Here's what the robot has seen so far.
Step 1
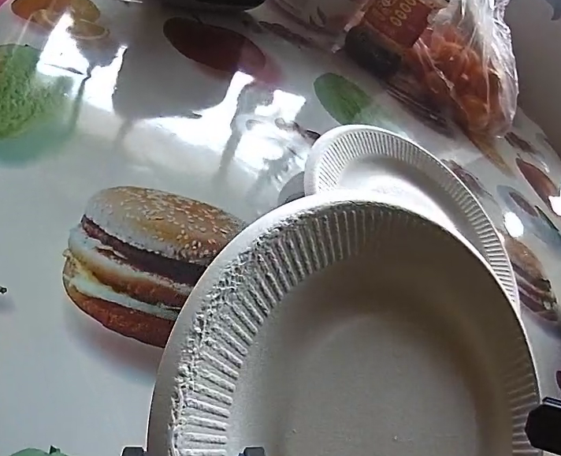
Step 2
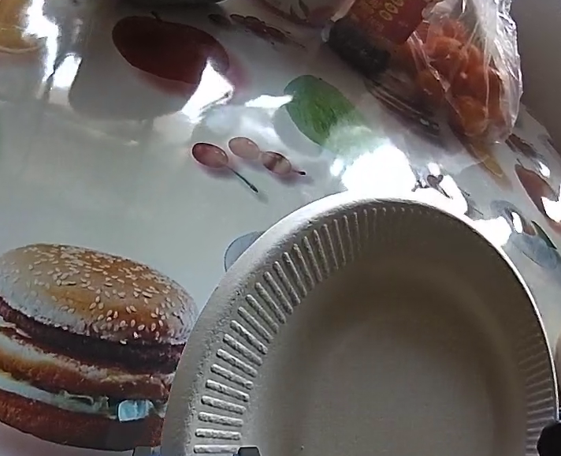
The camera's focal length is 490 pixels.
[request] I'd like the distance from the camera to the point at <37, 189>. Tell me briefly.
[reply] It's roughly 19.9cm from the lens.
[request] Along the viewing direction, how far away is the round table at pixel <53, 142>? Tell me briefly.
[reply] About 21.9cm.
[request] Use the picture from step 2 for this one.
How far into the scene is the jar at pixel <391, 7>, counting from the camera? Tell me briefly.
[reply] Somewhere near 39.1cm.
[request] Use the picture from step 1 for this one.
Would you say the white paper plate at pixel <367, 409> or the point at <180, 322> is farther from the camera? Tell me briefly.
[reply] I think the white paper plate at pixel <367, 409>.
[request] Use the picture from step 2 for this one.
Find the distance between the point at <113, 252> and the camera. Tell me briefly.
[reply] Somewhere near 20.0cm.
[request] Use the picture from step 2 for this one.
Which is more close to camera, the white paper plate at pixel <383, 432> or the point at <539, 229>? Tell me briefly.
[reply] That's the white paper plate at pixel <383, 432>.
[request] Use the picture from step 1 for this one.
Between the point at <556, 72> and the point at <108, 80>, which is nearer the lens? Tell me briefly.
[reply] Pretty sure it's the point at <108, 80>.
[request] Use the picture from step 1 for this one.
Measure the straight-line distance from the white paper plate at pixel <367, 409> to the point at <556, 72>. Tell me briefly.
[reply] 83.1cm or so.
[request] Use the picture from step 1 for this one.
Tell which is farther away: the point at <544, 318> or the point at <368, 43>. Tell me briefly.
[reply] I'd go with the point at <368, 43>.
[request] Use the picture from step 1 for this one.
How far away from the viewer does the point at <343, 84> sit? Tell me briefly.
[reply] Depth: 42.1cm.
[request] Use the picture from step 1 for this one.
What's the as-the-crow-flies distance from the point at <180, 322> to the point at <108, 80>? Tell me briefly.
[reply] Around 20.3cm, point to point.
